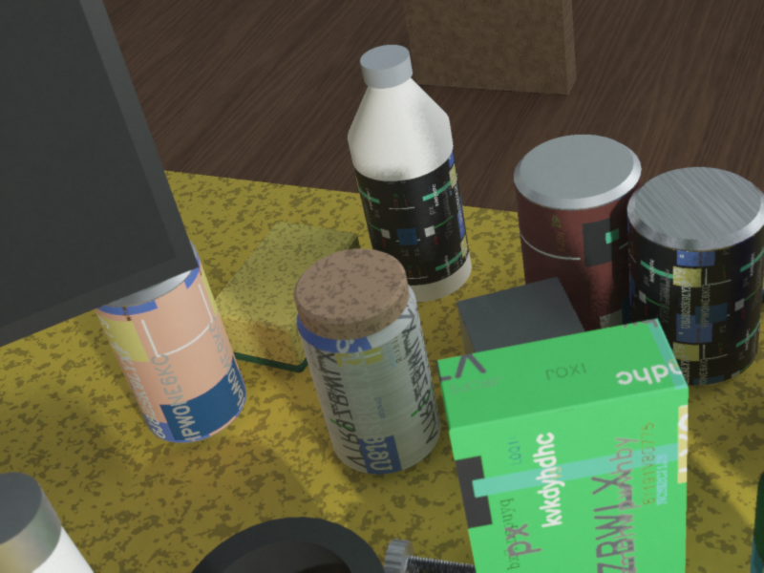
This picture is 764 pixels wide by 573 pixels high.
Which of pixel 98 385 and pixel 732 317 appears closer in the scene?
pixel 732 317

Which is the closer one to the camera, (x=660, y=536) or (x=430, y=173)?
(x=660, y=536)

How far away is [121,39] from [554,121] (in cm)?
127.3

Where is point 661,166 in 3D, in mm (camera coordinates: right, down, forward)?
(521, -224, 1990)

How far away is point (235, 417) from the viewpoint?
2.180 ft

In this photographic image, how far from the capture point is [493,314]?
0.612m

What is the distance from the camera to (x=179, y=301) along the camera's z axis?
595 millimetres

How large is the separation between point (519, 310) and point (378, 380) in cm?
10.0

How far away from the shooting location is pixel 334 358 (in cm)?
55.3

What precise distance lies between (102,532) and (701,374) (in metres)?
0.358

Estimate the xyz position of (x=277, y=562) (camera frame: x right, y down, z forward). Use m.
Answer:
(-0.053, 0.140, 0.541)

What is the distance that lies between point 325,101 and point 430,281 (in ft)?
5.688

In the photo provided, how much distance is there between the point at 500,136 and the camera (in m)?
2.162

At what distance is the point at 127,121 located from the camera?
1.594 feet

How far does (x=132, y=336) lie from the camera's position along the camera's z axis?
1.969 ft

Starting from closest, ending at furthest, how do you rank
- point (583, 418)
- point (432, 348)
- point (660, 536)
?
1. point (583, 418)
2. point (660, 536)
3. point (432, 348)

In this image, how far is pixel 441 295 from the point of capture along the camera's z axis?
0.725 metres
